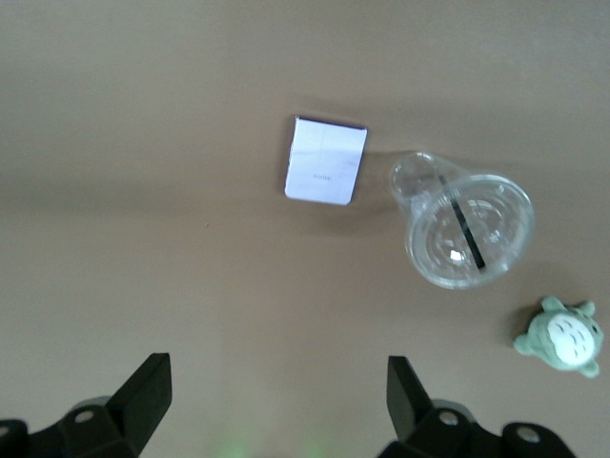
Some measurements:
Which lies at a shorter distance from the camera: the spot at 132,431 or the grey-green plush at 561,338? The spot at 132,431
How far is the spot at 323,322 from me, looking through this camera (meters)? 0.505 meters
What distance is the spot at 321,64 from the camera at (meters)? 0.359 meters
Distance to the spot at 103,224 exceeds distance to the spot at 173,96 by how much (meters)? 0.057 meters
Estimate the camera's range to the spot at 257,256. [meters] 0.452 meters
